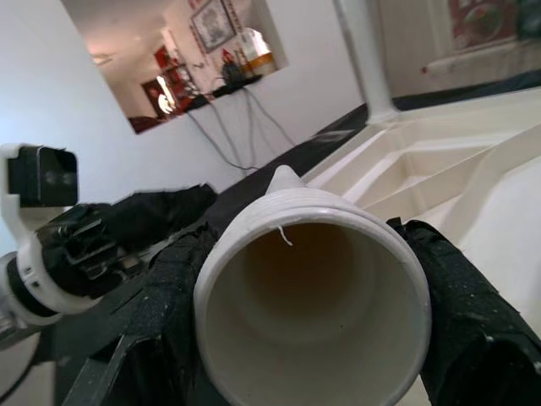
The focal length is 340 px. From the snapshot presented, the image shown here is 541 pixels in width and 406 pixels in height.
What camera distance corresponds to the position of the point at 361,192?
0.414m

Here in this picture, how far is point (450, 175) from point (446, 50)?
830mm

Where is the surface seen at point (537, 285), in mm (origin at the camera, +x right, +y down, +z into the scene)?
(159, 51, 202)

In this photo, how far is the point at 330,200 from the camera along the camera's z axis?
0.224 feet

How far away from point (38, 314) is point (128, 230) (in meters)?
0.087

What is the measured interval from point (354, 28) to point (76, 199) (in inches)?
18.00

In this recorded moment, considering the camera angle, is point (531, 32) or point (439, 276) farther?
point (531, 32)

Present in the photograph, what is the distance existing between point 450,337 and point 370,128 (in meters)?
0.537

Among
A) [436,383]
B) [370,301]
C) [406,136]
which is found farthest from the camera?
[406,136]

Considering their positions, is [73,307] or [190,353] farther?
[73,307]

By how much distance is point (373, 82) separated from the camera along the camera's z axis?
1.780 ft

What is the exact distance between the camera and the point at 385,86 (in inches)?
21.68

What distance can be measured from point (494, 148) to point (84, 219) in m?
0.367

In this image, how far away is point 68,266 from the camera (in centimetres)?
20.5

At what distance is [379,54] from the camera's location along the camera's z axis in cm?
53.6

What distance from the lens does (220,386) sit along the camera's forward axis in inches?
2.68

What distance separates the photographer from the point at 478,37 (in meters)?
0.902

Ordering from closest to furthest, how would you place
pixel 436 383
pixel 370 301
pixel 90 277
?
pixel 436 383 → pixel 370 301 → pixel 90 277

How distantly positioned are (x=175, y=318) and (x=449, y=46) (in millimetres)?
1142

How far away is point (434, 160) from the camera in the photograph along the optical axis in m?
0.415

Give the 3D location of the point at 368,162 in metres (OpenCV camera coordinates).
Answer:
(0.143, -0.054, 0.500)

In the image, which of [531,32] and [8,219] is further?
[531,32]

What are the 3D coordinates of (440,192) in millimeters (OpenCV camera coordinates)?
(165, -7, 329)
